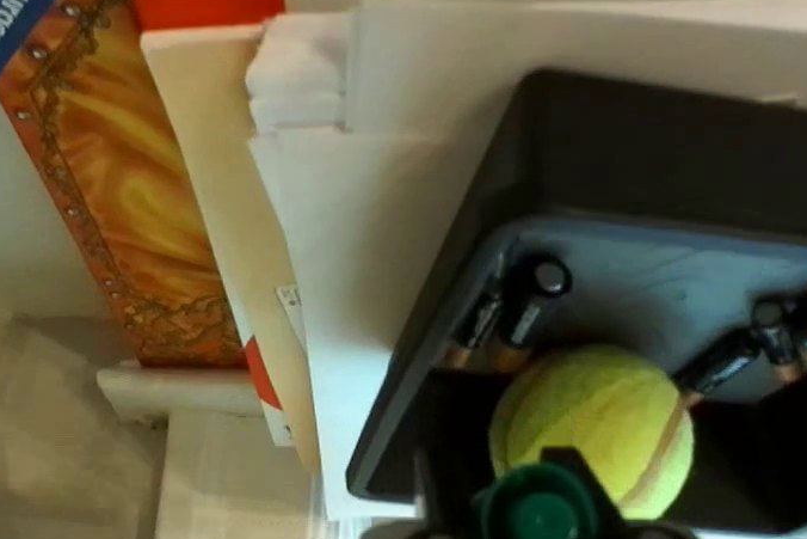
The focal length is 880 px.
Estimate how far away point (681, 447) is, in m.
0.268
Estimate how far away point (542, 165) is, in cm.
16.7
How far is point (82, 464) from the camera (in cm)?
48.3
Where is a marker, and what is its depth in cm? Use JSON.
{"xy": [541, 527], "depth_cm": 14.3}
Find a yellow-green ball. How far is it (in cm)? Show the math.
Location: (605, 420)
Edge pixels: (503, 394), (693, 454)
Apparent size = √((693 − 503)² + (454 − 394)²) = 199 px
Physical size ≈ 6.0 cm
Depth = focal length × physical size / apparent size = 880 × 6.0 / 199 = 26.5 cm
